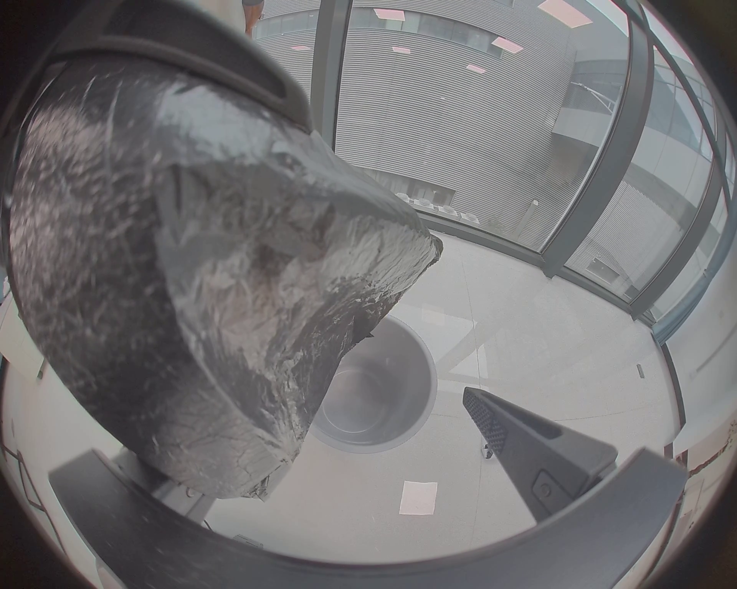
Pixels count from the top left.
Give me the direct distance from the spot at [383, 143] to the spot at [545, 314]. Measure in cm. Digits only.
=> 110.8
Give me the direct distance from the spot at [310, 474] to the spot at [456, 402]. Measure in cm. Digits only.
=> 39.2
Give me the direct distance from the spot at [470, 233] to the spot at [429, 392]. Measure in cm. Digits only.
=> 90.2
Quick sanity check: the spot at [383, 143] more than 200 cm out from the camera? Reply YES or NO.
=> NO
